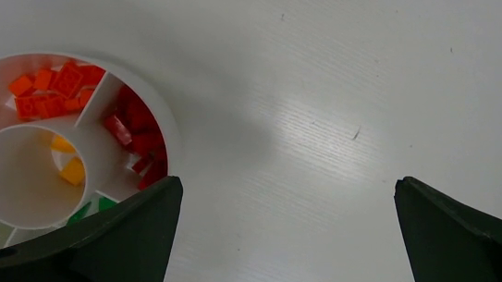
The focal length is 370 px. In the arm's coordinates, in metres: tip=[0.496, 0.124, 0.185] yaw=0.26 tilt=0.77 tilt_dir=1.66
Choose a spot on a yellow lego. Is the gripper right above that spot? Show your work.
Yellow lego: pixel (72, 172)
Where the gripper would land: (255, 133)
Gap right in the picture ≈ -0.145 m
Gap up in the picture ≈ -0.024 m
Picture right, in the arm's axes = (cos(yaw), sin(yaw)) = (cos(0.26), sin(0.26)) = (0.966, 0.257)
Picture up, in the arm's axes = (-sin(yaw), cos(yaw)) = (-0.257, 0.966)
Move = gap right × picture right + gap up × picture up = -0.145 × (0.966, 0.257) + (-0.024) × (-0.257, 0.966) = (-0.134, -0.060) m
New position = tip + move = (0.496, 0.124) + (-0.134, -0.060) = (0.362, 0.064) m
Length of the move = √((-0.134)² + (-0.060)²) = 0.147 m
Lined up (within 0.02 m)? 0.147 ≥ 0.02, so no
